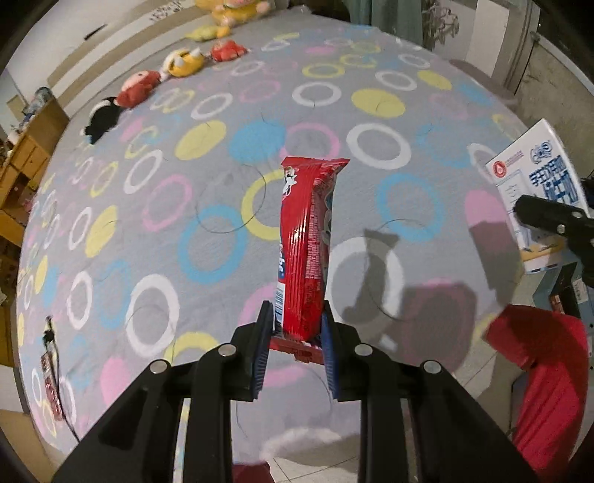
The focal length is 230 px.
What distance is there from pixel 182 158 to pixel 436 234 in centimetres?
42.5

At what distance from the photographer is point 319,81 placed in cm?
40.9

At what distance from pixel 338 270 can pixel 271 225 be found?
0.10 metres

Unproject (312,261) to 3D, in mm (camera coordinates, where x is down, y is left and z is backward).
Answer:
(5, -8, -103)

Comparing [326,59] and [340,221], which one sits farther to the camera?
[326,59]

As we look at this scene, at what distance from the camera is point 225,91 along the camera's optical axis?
44.0cm

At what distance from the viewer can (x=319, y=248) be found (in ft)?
0.34

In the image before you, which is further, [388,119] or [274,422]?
[388,119]

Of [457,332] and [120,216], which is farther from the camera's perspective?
[120,216]

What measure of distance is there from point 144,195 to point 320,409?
1.381ft

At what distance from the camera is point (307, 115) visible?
0.36m

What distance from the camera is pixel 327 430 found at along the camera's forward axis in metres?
0.19

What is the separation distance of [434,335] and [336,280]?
13.0 cm

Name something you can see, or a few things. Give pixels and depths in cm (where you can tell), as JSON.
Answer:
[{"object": "red stool", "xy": [549, 379]}, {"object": "red snack wrapper", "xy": [307, 238], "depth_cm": 10.3}]

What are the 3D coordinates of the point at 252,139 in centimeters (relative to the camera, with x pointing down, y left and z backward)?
(-18.4, 7.2, -34.6)

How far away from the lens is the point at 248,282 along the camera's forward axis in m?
0.25

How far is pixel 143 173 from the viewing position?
1.183ft

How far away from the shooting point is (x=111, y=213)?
33.5 cm
